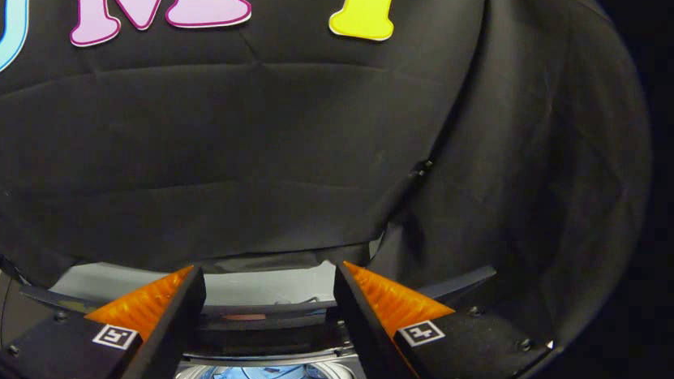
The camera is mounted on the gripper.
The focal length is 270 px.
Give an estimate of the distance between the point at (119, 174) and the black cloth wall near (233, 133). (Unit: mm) 306mm
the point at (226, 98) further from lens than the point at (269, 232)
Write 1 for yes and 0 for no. 0
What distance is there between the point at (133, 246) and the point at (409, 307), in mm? 891mm
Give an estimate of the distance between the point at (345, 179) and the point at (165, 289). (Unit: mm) 648mm
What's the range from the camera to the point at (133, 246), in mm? 661mm
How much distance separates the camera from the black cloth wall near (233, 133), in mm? 511mm
